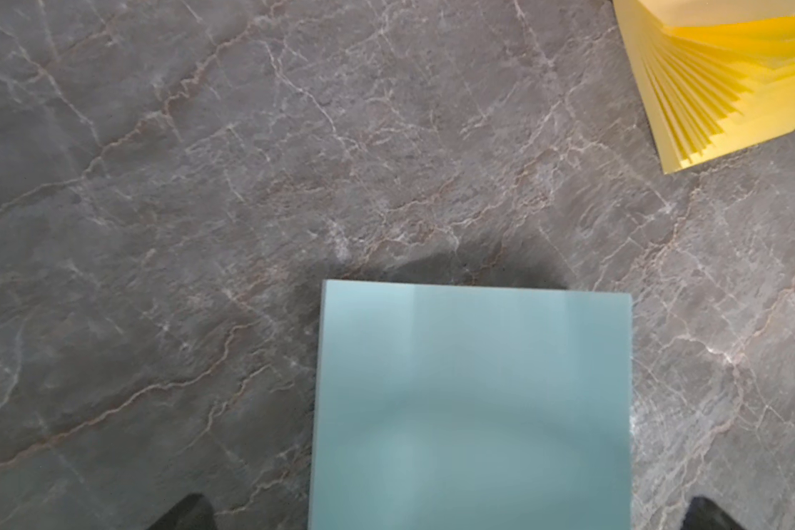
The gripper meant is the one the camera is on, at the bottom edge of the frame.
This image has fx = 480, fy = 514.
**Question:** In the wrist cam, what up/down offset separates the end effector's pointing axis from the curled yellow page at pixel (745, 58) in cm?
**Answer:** 7.3 up

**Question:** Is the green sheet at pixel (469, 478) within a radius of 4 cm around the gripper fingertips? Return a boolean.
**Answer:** True

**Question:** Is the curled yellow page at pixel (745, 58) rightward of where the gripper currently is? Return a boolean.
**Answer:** True

